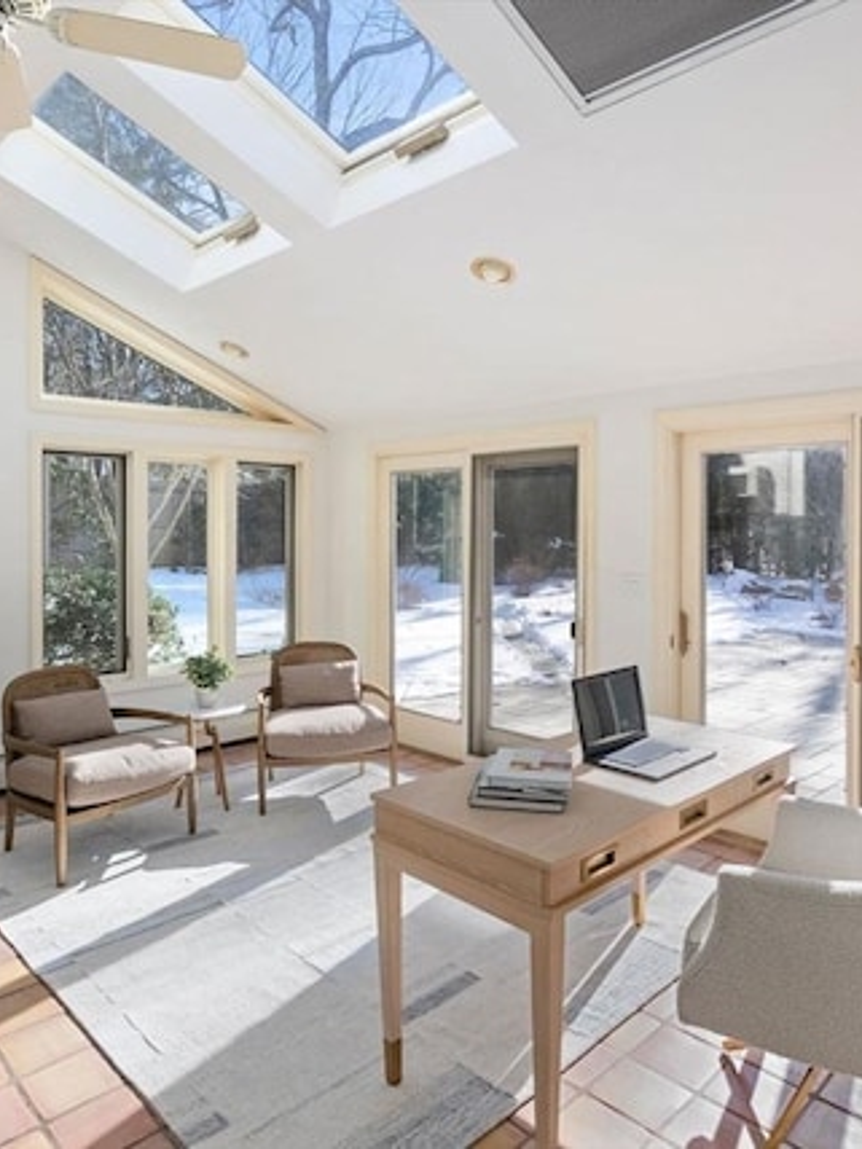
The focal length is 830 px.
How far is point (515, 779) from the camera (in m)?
2.207
